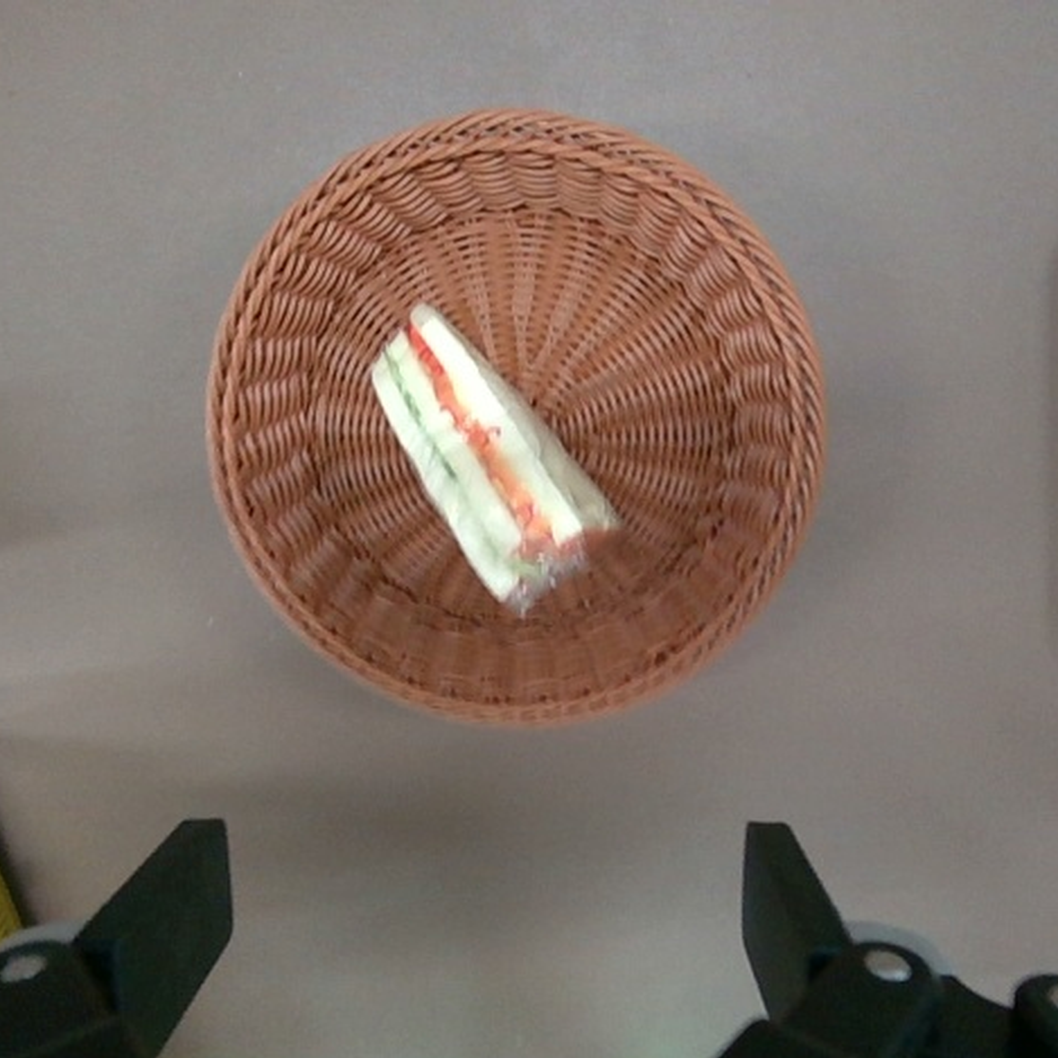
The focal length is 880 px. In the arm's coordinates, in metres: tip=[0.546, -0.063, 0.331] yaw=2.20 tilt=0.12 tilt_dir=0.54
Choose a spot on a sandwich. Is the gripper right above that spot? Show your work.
Sandwich: pixel (486, 461)
Where the gripper would land: (530, 546)
Gap right in the image ≈ -0.020 m
Gap up in the image ≈ 0.029 m
Image right, in the arm's axes = (cos(yaw), sin(yaw)) = (cos(2.20), sin(2.20)) = (-0.589, 0.808)
Image up, in the arm's axes = (-sin(yaw), cos(yaw)) = (-0.808, -0.589)
Move = gap right × image right + gap up × image up = -0.020 × (-0.589, 0.808) + 0.029 × (-0.808, -0.589) = (-0.012, -0.033) m
New position = tip + move = (0.546, -0.063) + (-0.012, -0.033) = (0.534, -0.096) m
Length of the move = √((-0.012)² + (-0.033)²) = 0.035 m
Lined up (within 0.02 m)? 0.035 ≥ 0.02, so no
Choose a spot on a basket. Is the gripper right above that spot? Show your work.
Basket: pixel (734, 294)
Where the gripper would land: (530, 546)
Gap right in the image ≈ 0.094 m
Gap up in the image ≈ 0.096 m
Image right, in the arm's axes = (cos(yaw), sin(yaw)) = (cos(2.20), sin(2.20)) = (-0.589, 0.808)
Image up, in the arm's axes = (-sin(yaw), cos(yaw)) = (-0.808, -0.589)
Move = gap right × image right + gap up × image up = 0.094 × (-0.589, 0.808) + 0.096 × (-0.808, -0.589) = (-0.133, 0.019) m
New position = tip + move = (0.546, -0.063) + (-0.133, 0.019) = (0.413, -0.044) m
Length of the move = √((-0.133)² + 0.019²) = 0.134 m
Lined up (within 0.02 m)? 0.134 ≥ 0.02, so no
